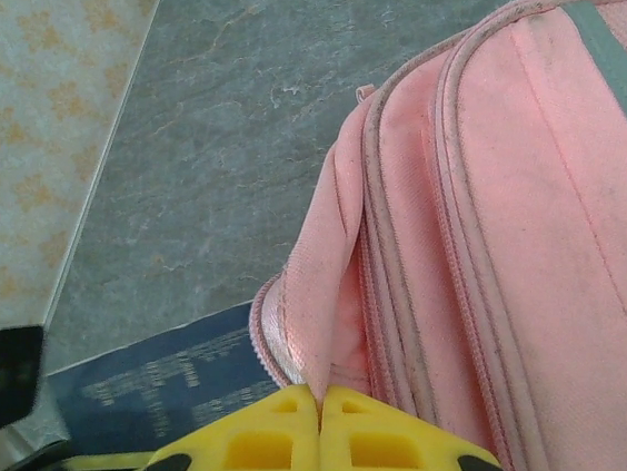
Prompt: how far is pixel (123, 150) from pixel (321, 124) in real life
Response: about 12.4 inches

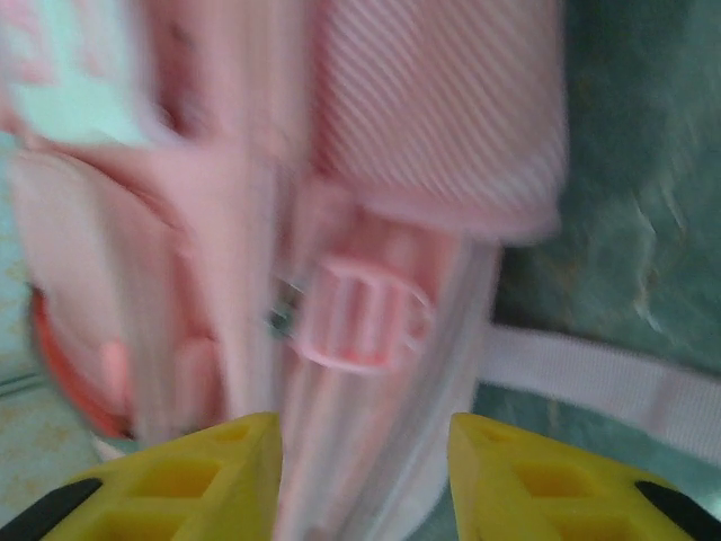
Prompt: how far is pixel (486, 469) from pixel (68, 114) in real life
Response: about 7.3 inches

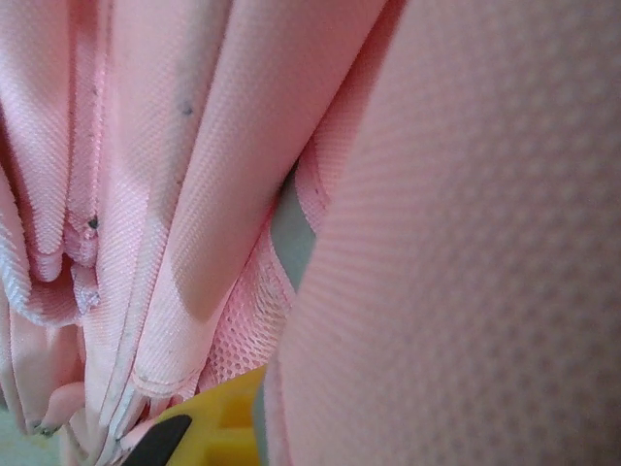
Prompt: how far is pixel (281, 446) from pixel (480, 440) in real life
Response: about 1.1 inches

